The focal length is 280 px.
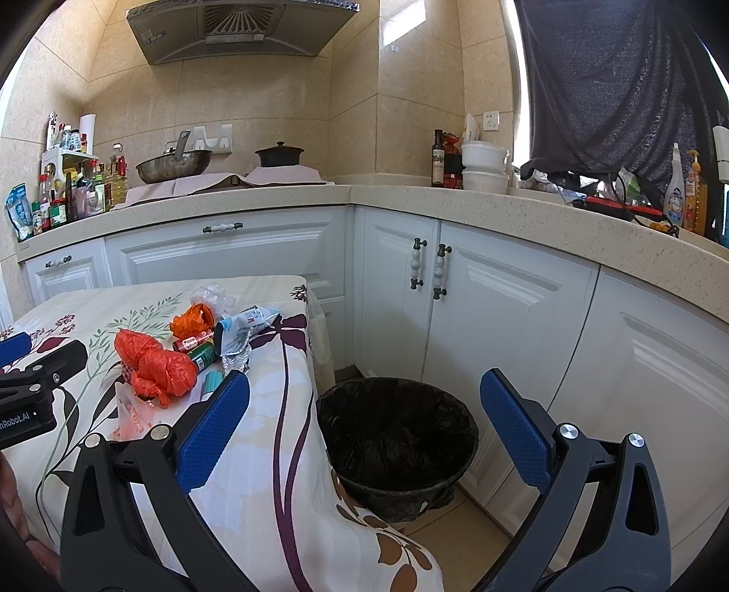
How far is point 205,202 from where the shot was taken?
648mm

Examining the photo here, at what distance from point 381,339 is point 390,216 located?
37.8 cm

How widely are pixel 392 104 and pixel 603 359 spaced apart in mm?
1015

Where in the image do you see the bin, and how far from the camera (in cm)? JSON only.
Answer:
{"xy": [397, 451], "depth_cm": 49.8}

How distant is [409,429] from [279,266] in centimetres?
59.6

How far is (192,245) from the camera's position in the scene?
68.4cm

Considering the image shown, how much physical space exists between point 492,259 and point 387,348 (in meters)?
0.475

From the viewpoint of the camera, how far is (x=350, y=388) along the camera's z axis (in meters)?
0.501

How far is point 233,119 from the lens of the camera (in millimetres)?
1020

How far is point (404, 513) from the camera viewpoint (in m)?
0.289

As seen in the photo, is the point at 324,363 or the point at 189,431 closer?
the point at 189,431

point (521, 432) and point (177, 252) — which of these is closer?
point (521, 432)

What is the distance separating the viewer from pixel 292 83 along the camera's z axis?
3.524 feet

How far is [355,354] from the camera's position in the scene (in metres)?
1.085

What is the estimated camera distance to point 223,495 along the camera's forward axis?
13.1 centimetres

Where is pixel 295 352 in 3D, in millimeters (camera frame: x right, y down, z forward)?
(-76, 64, 297)

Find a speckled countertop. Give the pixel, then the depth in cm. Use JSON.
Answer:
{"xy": [524, 214], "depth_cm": 34.8}

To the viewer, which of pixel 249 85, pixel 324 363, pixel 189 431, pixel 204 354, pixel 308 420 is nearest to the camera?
pixel 189 431

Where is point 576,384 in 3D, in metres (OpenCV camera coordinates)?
(0.322, 0.138, 0.324)
